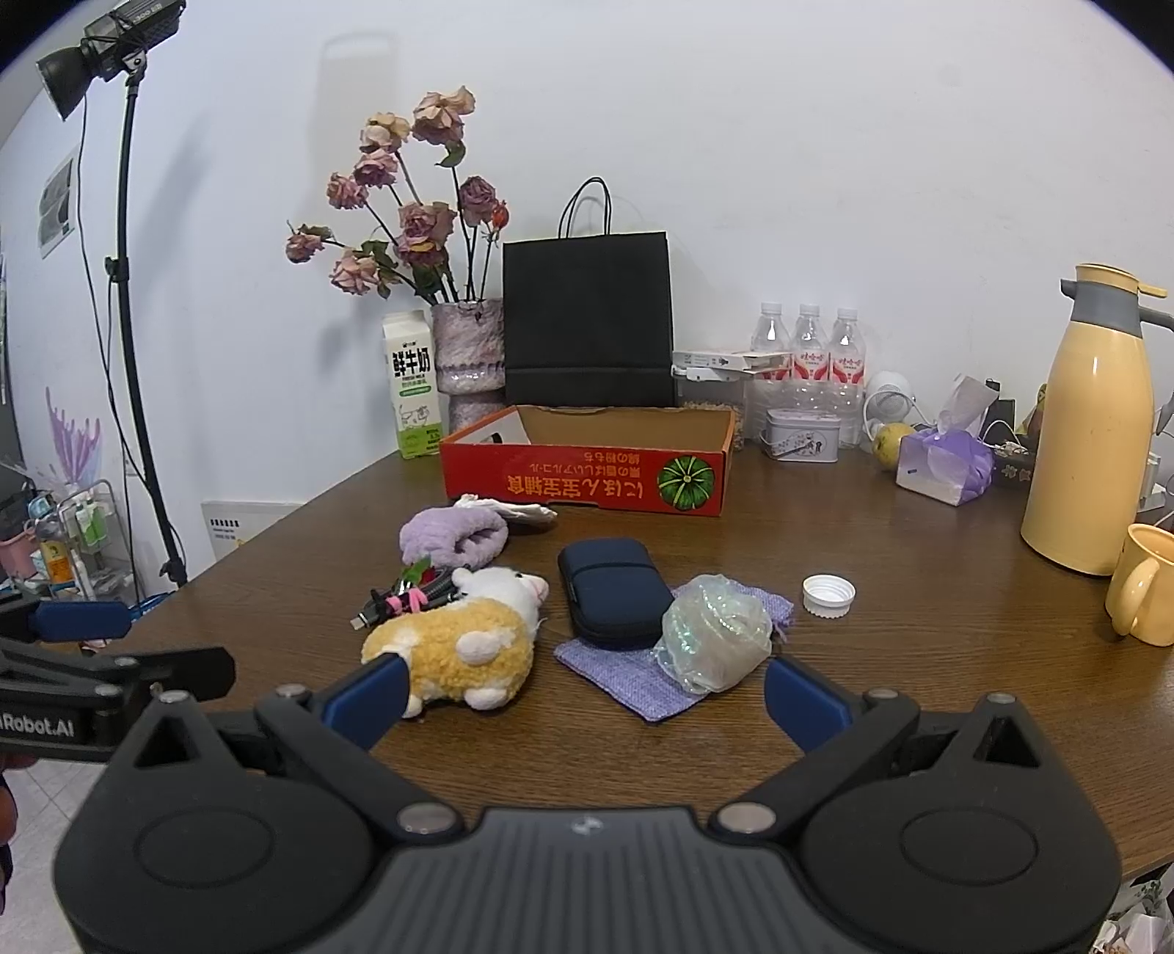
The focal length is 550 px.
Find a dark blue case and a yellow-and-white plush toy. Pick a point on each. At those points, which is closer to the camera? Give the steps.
Dark blue case: pixel (617, 597), depth ≈ 36.2 cm
Yellow-and-white plush toy: pixel (467, 650), depth ≈ 28.1 cm
Compare the depths: 28.1 < 36.2
Answer: yellow-and-white plush toy
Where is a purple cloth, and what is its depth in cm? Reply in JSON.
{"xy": [629, 677], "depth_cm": 31.8}
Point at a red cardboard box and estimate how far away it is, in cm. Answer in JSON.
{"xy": [617, 459], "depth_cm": 56.0}
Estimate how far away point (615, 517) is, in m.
0.568
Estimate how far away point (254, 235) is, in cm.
89.8
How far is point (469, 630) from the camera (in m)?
0.289
